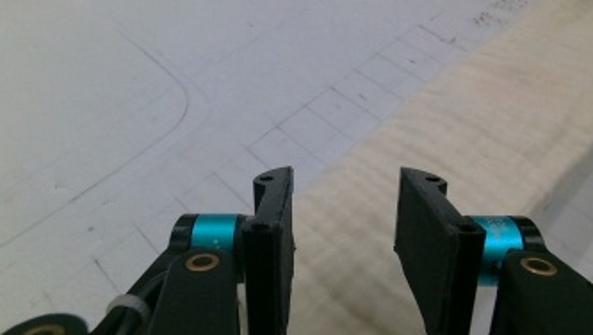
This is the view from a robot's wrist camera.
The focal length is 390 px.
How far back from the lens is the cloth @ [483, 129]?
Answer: Depth: 18 centimeters.
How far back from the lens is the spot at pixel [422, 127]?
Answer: Depth: 18 centimeters.
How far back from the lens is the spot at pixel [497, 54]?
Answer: Depth: 21 centimeters.
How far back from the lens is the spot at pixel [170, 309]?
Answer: Depth: 6 centimeters.
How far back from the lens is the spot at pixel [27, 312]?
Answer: Depth: 14 centimeters.
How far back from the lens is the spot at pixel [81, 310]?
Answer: Depth: 14 centimeters.
